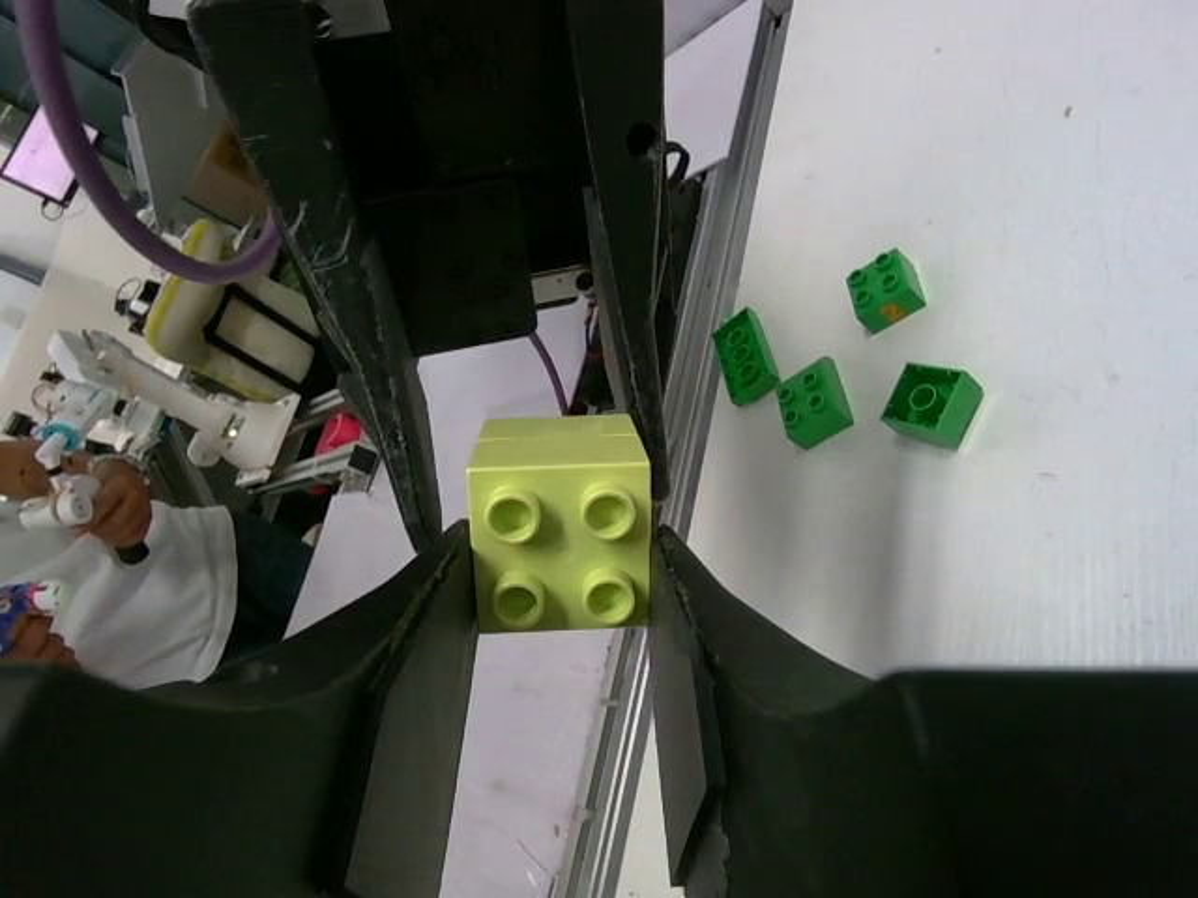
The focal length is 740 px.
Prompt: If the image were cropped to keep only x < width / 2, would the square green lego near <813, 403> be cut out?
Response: yes

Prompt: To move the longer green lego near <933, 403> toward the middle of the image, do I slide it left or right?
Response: left

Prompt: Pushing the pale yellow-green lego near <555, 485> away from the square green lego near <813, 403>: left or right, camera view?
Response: left

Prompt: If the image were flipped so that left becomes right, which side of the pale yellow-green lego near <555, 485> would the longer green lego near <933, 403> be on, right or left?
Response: left

